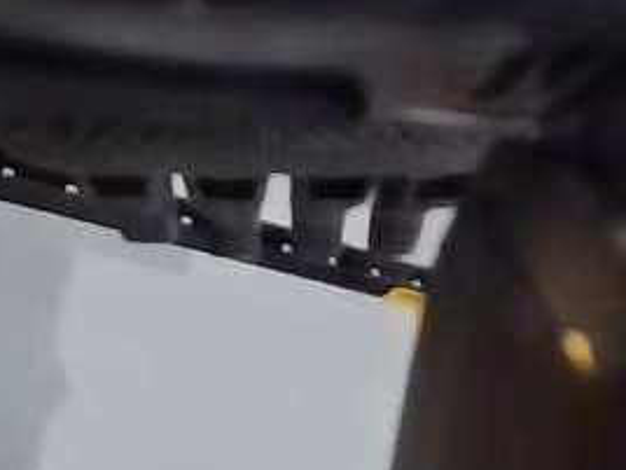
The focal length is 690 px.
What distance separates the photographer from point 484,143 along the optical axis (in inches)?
2.32

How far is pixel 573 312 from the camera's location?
5.1 cm

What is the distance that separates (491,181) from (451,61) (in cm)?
1.3

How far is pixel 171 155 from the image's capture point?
0.200 feet

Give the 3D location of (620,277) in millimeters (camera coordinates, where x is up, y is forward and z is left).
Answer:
(-3, 49, -21)

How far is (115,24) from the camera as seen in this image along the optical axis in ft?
0.160

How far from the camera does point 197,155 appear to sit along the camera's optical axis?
2.40 inches

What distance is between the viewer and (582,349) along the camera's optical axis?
5.0 cm

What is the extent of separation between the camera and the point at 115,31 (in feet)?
0.161

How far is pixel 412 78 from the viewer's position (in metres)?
0.052

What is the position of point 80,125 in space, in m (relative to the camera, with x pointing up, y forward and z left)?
(0.009, 0.057, 0.019)

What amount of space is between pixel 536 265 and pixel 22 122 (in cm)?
4.2

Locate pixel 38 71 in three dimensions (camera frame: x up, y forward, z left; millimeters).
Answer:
(12, 52, 20)

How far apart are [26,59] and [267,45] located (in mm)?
18

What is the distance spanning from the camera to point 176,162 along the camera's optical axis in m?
0.063
